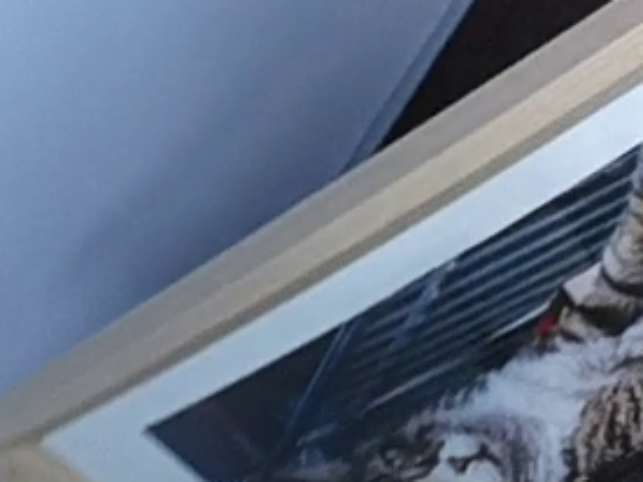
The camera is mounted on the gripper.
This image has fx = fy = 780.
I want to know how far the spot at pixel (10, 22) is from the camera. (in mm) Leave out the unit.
479
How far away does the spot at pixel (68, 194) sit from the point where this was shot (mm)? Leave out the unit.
555
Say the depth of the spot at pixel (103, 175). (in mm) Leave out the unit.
567
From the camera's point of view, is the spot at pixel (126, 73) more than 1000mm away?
No.
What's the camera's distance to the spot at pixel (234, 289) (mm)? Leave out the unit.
251
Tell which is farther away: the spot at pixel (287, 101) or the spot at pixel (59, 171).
spot at pixel (287, 101)
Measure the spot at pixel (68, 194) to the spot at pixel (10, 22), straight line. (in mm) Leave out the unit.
136
